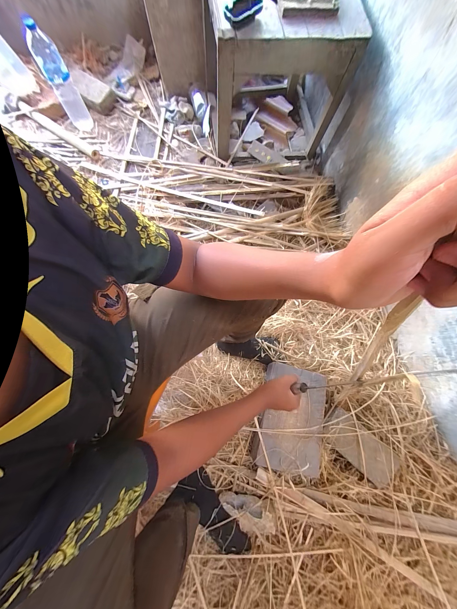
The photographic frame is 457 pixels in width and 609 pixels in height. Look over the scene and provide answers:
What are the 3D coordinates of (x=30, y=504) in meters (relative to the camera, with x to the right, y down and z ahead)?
(-0.154, 0.156, 0.164)

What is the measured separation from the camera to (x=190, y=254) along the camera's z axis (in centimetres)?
32.1

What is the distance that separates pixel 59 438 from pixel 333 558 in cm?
71.9

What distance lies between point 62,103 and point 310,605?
5.781 ft

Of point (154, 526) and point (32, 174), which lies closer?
point (32, 174)

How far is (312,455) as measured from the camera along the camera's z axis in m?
0.568

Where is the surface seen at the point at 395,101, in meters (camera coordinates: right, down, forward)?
(0.467, -0.561, 0.586)

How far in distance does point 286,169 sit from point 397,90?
1.319ft

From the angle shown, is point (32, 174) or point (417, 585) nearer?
point (32, 174)

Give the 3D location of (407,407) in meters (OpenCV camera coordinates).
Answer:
(0.547, 0.316, 0.620)

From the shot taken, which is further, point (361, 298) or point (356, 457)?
point (356, 457)

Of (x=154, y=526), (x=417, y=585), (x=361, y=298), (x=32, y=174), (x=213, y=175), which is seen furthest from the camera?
(x=213, y=175)

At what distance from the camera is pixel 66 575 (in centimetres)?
28.2

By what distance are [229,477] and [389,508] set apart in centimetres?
44.2

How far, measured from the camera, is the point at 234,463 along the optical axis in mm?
620

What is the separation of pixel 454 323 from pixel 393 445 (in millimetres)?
377

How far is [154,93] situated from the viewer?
3.240 ft

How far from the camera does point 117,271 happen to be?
0.269 meters

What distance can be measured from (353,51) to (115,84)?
3.170ft

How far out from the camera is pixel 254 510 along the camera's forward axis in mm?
556

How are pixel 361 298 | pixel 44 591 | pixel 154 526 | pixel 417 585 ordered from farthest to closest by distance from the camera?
pixel 417 585 → pixel 154 526 → pixel 44 591 → pixel 361 298

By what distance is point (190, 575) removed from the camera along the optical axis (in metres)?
0.549

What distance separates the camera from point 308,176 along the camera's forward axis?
35.53 inches
